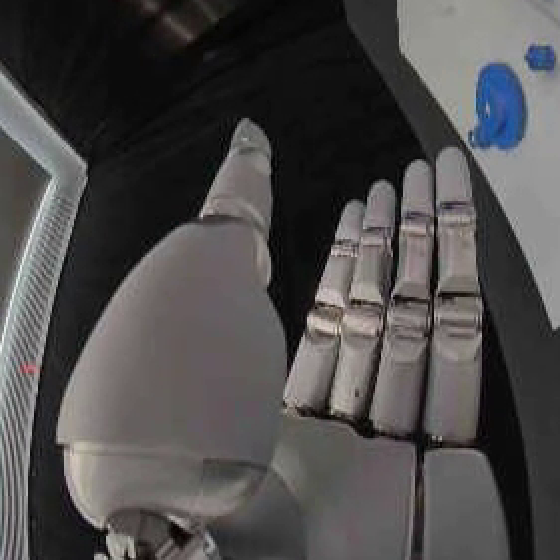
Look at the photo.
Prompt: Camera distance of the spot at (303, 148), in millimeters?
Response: 839 mm

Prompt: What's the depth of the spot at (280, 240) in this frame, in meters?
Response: 0.768 m

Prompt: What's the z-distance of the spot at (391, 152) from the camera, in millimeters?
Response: 717 mm

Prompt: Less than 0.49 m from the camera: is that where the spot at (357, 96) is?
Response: No

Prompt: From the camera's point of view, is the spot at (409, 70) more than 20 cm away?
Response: Yes

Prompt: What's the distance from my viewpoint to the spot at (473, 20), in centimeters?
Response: 13.8 cm

